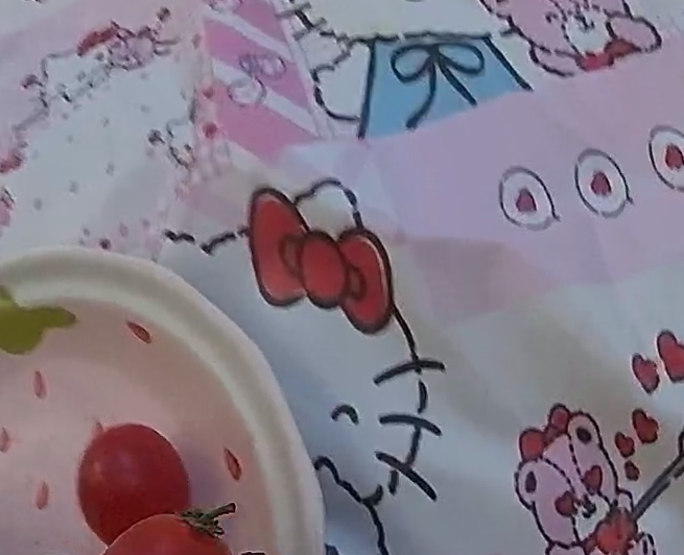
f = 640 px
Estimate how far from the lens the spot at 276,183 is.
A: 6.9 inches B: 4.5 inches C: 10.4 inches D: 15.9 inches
A: 6.9 inches
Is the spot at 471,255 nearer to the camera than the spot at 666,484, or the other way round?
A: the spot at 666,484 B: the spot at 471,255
A: the spot at 666,484
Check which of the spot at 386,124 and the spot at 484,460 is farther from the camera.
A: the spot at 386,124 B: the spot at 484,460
A: the spot at 386,124
